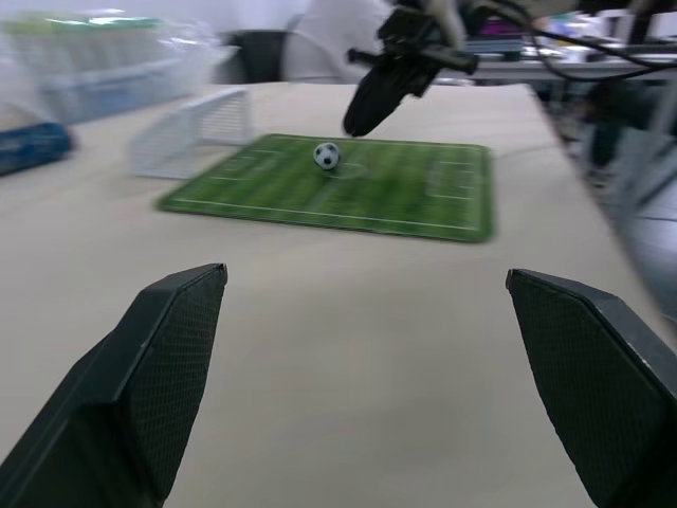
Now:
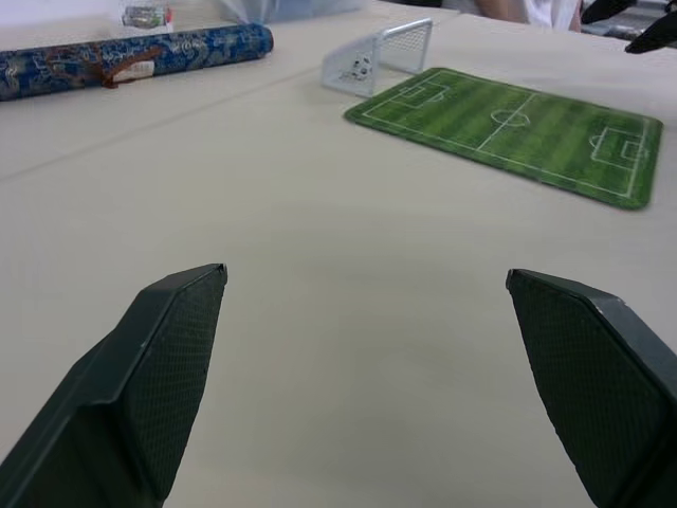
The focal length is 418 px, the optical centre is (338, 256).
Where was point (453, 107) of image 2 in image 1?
[282, 171]
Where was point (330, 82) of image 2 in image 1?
[142, 169]
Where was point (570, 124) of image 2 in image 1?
[405, 166]
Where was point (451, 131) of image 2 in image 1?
[278, 198]
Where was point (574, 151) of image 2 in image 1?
[412, 192]
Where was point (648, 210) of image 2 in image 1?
[497, 238]
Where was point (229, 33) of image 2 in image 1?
[8, 137]
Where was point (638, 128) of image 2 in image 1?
[468, 157]
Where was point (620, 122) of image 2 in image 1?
[451, 154]
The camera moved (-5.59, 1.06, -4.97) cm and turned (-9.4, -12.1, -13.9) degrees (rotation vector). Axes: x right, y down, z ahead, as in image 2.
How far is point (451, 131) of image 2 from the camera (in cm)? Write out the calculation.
Match in image 1: (278, 198)
Lens distortion: small
Corrected for the turn = (278, 198) rotated by (9.4, 12.1, 13.9) degrees = (390, 124)
Shift in x = 390 - 451 = -61 px
Pixels from centre = 390 - 338 = 52 px
Depth = (focal length · move right - pixels from centre · move ahead) / shift = (418 · (-5.59) - 52 · (-4.97)) / (-61) = (-2336.62 - (-258.44)) / (-61) = -2078.18 / (-61) = 34.1 cm
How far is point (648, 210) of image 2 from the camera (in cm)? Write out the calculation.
Match in image 1: (497, 238)
Lens distortion: too large to triangulate
Estimated depth ≈ 26.5 cm
